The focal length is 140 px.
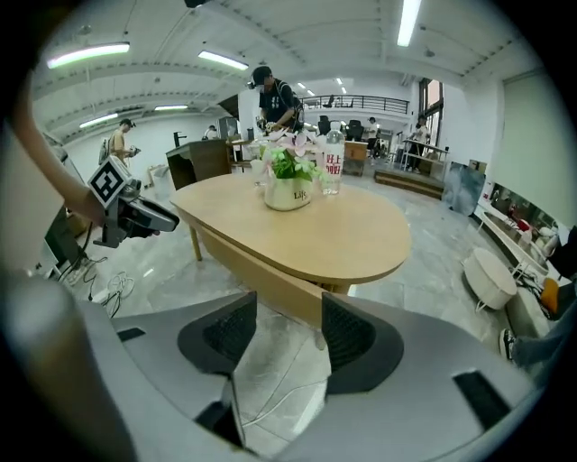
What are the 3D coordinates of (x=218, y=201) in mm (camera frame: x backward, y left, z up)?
(-404, 218, 81)

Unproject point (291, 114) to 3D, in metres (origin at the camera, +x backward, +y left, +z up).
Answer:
(-1.154, -0.053, 1.159)

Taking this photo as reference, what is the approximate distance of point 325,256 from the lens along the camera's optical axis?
0.195m

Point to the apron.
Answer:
(270, 290)

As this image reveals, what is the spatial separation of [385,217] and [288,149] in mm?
276

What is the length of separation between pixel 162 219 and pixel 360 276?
333 mm

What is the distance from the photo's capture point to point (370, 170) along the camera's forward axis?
2.695 meters

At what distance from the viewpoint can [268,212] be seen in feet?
1.065

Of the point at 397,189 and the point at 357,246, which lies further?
the point at 397,189

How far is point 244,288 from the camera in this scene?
2.030ft

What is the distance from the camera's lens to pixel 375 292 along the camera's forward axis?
56.7 cm

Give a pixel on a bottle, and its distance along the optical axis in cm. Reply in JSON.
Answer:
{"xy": [334, 171], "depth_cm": 38.4}

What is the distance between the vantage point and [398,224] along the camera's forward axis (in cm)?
26.1

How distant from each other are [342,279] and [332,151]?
0.353 meters

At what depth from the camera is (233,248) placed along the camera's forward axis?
0.240 metres

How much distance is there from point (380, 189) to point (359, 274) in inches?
92.55

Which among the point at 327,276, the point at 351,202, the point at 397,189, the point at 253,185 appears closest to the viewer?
the point at 327,276

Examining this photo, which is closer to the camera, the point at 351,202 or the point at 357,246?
the point at 357,246

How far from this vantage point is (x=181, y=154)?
116.5 centimetres
